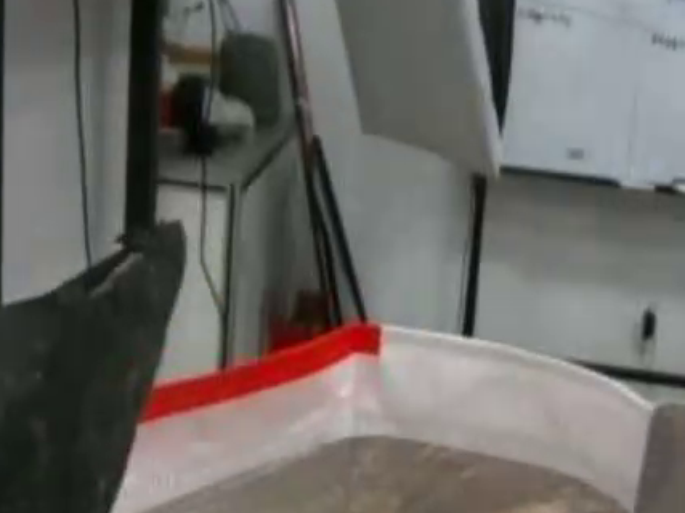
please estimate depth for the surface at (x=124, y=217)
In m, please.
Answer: About 1.360 m.
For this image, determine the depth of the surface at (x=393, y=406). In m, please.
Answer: About 0.270 m.
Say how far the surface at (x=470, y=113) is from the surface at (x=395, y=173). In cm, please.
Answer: About 125.0 cm.
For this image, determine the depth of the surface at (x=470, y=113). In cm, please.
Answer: About 150.1 cm.
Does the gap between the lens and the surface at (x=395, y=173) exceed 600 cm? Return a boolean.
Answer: False
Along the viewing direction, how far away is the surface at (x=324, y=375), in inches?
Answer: About 10.4 in.
